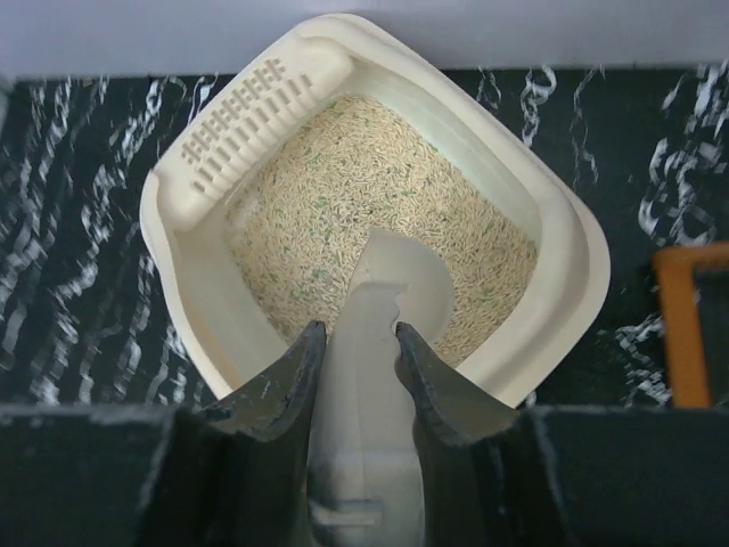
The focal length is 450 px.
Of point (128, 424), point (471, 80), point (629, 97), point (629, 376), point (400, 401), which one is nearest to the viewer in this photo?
point (128, 424)

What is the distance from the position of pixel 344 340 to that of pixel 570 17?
0.350 metres

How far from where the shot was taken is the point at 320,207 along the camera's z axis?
1.411 feet

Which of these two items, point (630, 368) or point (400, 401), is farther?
point (630, 368)

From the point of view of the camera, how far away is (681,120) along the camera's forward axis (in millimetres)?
362

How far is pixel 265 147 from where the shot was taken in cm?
39.4

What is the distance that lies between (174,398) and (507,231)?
0.369 m

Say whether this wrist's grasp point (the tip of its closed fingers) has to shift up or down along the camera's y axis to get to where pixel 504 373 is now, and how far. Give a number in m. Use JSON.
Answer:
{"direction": "down", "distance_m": 0.035}

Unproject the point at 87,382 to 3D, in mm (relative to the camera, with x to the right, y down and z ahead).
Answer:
(-320, 118, 501)

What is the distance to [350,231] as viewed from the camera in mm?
408

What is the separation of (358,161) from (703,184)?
291 mm

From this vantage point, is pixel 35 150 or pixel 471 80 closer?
pixel 471 80

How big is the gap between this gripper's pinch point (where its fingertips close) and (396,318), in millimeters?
13

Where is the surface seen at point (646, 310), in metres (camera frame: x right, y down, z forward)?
(0.216, 0.025, 0.344)

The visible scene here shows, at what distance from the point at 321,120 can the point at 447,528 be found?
1.466 ft

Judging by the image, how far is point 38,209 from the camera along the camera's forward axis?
1.904ft

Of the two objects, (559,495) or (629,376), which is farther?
(629,376)

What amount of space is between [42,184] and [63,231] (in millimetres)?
86

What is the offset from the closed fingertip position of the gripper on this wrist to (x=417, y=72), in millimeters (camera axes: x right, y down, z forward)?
(33, -153, 140)

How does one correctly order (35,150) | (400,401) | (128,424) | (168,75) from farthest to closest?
(35,150)
(168,75)
(400,401)
(128,424)

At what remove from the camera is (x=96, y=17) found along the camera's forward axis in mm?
470

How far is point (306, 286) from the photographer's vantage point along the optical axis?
421mm

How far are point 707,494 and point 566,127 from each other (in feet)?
1.365

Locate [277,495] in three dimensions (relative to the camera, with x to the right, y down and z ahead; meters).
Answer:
(-0.013, 0.031, 0.063)

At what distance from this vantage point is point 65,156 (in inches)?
22.96

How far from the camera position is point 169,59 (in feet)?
1.713

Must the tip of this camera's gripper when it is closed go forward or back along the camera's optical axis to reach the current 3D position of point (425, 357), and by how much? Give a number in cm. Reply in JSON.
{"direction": "back", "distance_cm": 3.8}
